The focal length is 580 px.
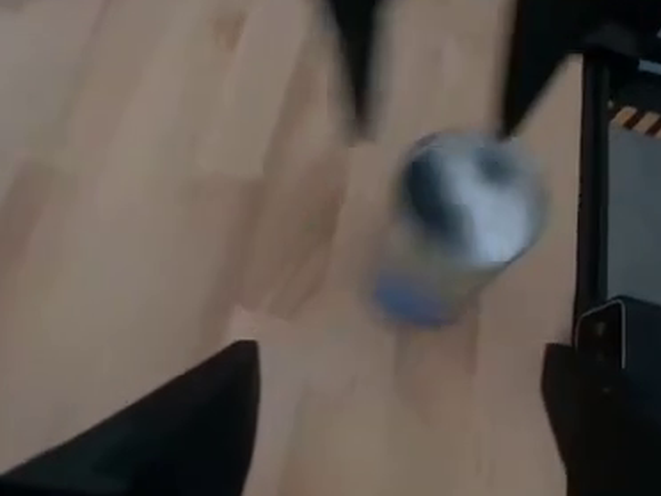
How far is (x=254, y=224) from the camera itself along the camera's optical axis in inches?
13.54

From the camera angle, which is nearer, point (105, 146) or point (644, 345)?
point (644, 345)

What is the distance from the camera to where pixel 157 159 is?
35.5cm

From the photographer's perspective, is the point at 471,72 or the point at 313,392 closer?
the point at 313,392

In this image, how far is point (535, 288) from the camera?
34.5 centimetres

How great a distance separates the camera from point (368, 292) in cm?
33.4

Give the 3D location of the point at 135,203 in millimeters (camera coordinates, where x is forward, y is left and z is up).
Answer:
(342, 113, 25)

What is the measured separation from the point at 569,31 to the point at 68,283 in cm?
27.7

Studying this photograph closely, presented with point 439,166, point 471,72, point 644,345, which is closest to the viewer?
point 439,166

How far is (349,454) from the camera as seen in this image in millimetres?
297

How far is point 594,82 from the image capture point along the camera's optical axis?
1.360ft

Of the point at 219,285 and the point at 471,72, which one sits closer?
the point at 219,285

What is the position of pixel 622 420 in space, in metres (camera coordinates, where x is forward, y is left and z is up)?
(0.077, -0.041, -0.024)

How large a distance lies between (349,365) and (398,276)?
61 millimetres

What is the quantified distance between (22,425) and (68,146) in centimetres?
16.2

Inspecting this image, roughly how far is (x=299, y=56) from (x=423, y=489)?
285 mm

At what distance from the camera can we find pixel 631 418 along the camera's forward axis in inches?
2.95

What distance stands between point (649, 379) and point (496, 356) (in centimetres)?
8.1

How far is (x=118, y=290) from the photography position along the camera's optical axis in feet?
1.050

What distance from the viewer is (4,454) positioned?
0.282m

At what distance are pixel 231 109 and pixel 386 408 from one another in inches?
8.23

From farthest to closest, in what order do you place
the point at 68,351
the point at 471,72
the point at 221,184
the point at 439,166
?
1. the point at 471,72
2. the point at 221,184
3. the point at 68,351
4. the point at 439,166

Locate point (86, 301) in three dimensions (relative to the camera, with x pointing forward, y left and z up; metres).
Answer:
(0.316, 0.132, -0.029)
